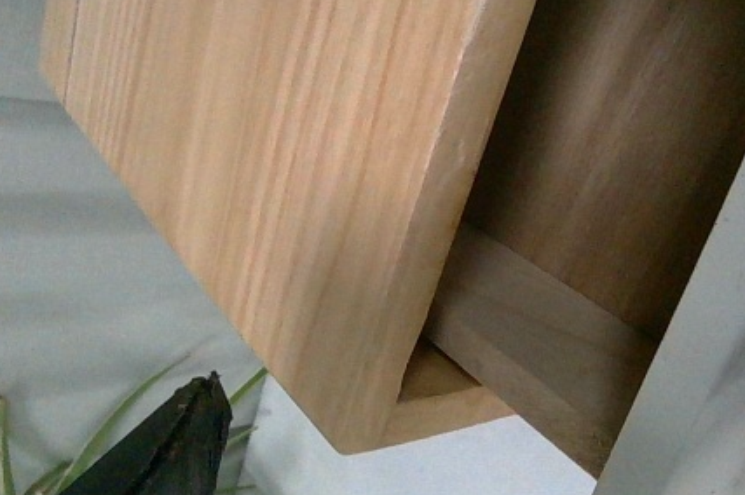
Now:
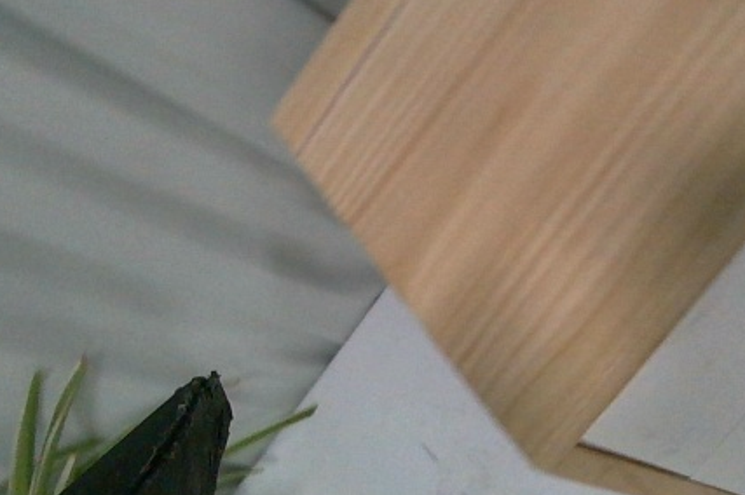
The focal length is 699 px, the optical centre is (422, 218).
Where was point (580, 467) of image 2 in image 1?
[421, 424]
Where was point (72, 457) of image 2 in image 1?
[39, 493]
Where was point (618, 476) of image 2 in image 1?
[498, 404]
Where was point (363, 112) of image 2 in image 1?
[100, 20]
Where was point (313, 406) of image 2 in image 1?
hidden
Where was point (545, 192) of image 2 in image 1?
[267, 47]
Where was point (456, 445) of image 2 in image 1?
hidden
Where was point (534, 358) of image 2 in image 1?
[304, 297]
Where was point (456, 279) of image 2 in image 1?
[213, 209]
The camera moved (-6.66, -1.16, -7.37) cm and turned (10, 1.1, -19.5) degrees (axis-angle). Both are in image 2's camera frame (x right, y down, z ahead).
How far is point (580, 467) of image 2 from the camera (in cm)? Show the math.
Same point in image 1: (421, 424)
Lens distortion: small
Corrected for the turn = (421, 424) rotated by (-10, -1.1, 19.5) degrees = (312, 547)
Shift in x = 312 − 580 = -268 px
Pixels from centre = 312 − 422 = -110 px
Depth = (focal length × move right − pixels from centre × move ahead) / shift = (699 × (-6.66) − (-110) × (-7.37)) / (-268) = (-4655.34 − 810.7) / (-268) = -5466.04 / (-268) = 20.4 cm
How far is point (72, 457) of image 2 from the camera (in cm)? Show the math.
Same point in image 1: (39, 493)
Lens distortion: small
Corrected for the turn = (39, 493) rotated by (-10, -1.1, 19.5) degrees = (-104, 483)
Shift in x = -104 − 72 = -176 px
Pixels from centre = -104 − 422 = -526 px
Depth = (focal length × move right − pixels from centre × move ahead) / shift = (699 × (-6.66) − (-526) × (-7.37)) / (-176) = (-4655.34 − 3876.62) / (-176) = -8531.96 / (-176) = 48.5 cm
